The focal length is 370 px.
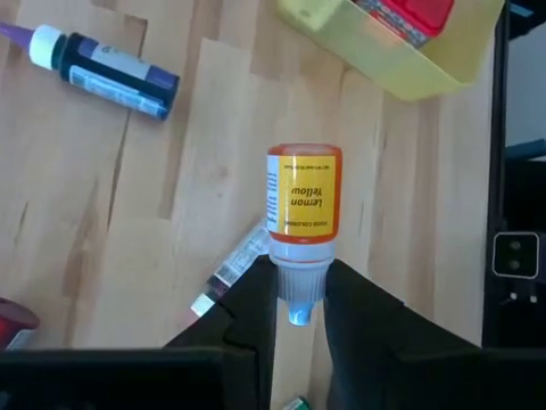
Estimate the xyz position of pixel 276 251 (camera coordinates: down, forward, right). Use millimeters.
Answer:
(12, 94, 1)

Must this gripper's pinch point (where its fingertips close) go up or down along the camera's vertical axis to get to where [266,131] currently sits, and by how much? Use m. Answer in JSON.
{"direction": "up", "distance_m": 0.083}

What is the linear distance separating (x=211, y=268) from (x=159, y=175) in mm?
82

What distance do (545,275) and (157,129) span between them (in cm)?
36.2

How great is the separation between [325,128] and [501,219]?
214 millimetres

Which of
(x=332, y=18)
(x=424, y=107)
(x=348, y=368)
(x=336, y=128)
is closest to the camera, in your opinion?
(x=348, y=368)

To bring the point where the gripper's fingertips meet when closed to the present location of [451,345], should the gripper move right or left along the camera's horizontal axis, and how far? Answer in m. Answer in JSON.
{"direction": "right", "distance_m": 0.021}

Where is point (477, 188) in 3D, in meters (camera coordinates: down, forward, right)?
(-0.017, 0.390, 0.214)

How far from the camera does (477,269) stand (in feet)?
1.242

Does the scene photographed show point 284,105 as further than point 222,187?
Yes

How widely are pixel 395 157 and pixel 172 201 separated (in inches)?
8.42

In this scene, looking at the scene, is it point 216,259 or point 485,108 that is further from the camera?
point 485,108

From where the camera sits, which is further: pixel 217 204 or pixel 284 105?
pixel 284 105

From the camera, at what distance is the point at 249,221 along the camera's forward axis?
11.91 inches

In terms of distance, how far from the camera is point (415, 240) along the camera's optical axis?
14.04 inches

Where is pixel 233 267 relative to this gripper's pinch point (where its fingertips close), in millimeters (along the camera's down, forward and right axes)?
(25, 156, -36)

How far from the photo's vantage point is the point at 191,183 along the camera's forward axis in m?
0.289

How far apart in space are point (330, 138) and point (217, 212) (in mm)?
124

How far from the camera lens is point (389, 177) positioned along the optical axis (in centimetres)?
35.4

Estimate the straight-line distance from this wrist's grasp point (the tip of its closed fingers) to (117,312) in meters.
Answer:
0.203

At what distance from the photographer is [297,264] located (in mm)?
92

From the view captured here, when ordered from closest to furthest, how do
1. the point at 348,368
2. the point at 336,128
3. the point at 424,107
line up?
the point at 348,368 → the point at 336,128 → the point at 424,107

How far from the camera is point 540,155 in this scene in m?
0.807

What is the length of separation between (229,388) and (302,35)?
0.346 metres

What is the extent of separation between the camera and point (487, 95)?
40.9 centimetres

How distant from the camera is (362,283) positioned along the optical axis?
8.7 cm

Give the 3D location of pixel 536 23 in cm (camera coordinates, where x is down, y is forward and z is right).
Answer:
(-30.8, 63.1, 44.6)
